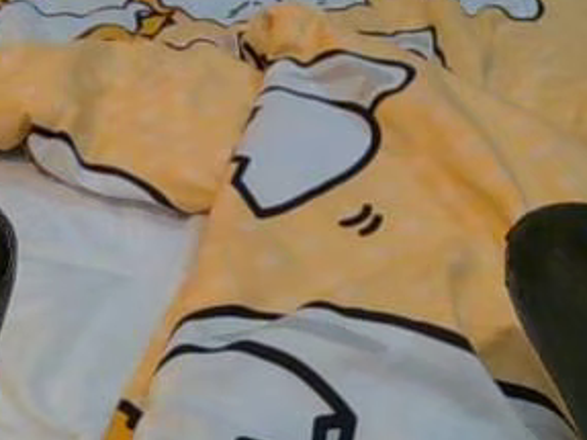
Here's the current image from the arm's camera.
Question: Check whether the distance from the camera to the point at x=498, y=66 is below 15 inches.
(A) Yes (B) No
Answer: B

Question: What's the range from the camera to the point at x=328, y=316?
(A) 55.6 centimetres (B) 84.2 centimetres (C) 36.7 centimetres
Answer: C

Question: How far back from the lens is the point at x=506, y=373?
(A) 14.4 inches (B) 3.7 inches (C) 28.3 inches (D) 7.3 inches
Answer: A

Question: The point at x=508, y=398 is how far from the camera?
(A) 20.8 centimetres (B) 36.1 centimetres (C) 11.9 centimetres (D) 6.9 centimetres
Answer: B

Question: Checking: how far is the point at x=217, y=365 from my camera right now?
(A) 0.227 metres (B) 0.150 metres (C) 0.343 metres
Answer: C

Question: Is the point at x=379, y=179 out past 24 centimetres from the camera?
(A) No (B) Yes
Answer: B

